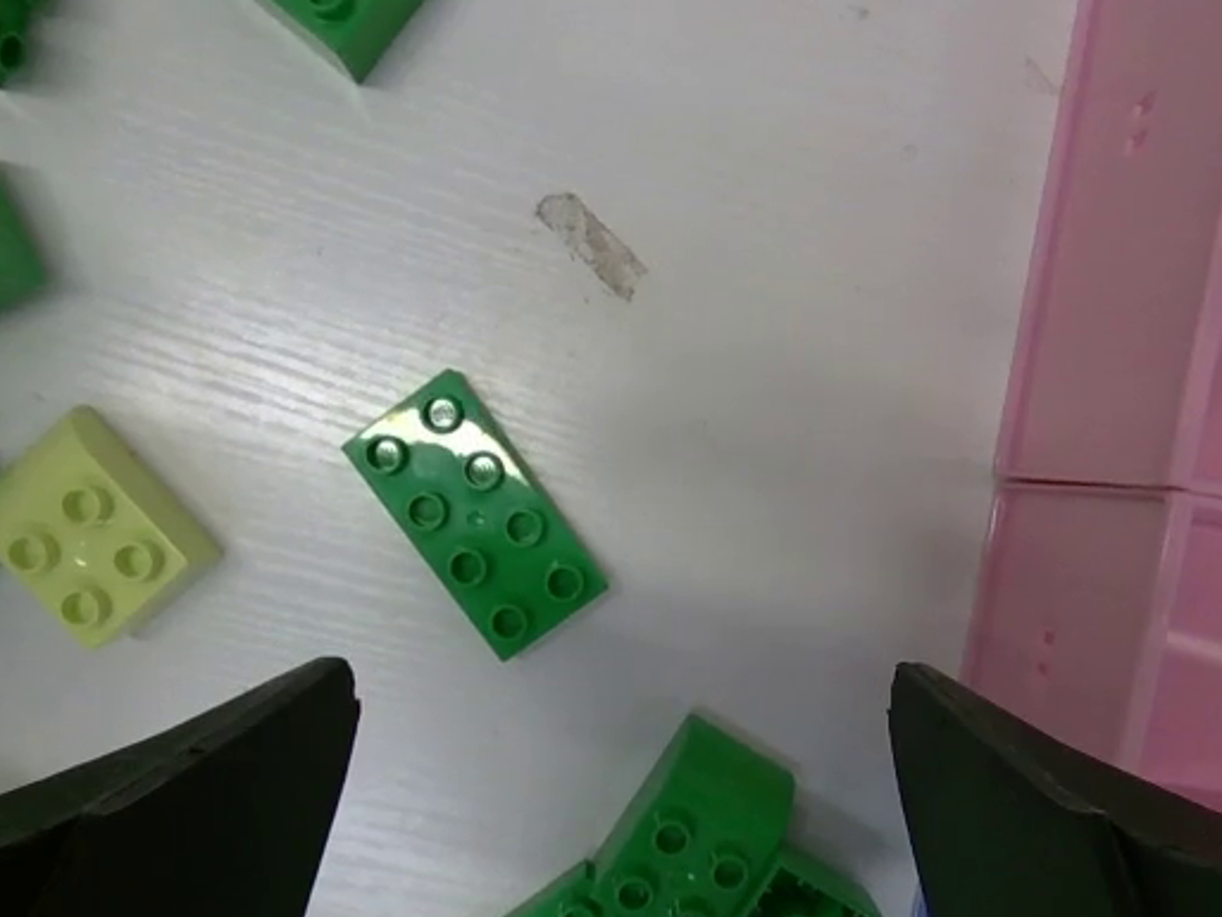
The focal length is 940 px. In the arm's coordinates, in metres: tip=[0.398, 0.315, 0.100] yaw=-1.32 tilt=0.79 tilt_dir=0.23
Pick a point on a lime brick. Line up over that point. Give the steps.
Lime brick: pixel (75, 518)
Spot straight below the gripper: (625, 614)
Offset right in the picture: about -0.120 m
Offset up in the picture: about 0.024 m
Picture right, in the arm's axes = (cos(yaw), sin(yaw)) = (cos(-1.32), sin(-1.32)) = (0.248, -0.969)
Picture up, in the arm's axes = (-sin(yaw), cos(yaw)) = (0.969, 0.248)
Move = offset right * picture right + offset up * picture up = -0.120 * (0.248, -0.969) + 0.024 * (0.969, 0.248) = (-0.007, 0.122) m
New position = tip + move = (0.398, 0.315) + (-0.007, 0.122) = (0.391, 0.437) m
Distance to move = sqrt((-0.007)^2 + 0.122^2) = 0.122 m
Already lined up (within 0.02 m)? 0.122 >= 0.02, so no
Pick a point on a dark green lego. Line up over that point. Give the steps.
Dark green lego: pixel (434, 458)
Spot straight below the gripper: (625, 614)
Offset right in the picture: about -0.044 m
Offset up in the picture: about 0.038 m
Picture right, in the arm's axes = (cos(yaw), sin(yaw)) = (cos(-1.32), sin(-1.32)) = (0.248, -0.969)
Picture up, in the arm's axes = (-sin(yaw), cos(yaw)) = (0.969, 0.248)
Move = offset right * picture right + offset up * picture up = -0.044 * (0.248, -0.969) + 0.038 * (0.969, 0.248) = (0.026, 0.052) m
New position = tip + move = (0.398, 0.315) + (0.026, 0.052) = (0.424, 0.367) m
Distance to move = sqrt(0.026^2 + 0.052^2) = 0.058 m
Already lined up (within 0.02 m)? 0.058 >= 0.02, so no
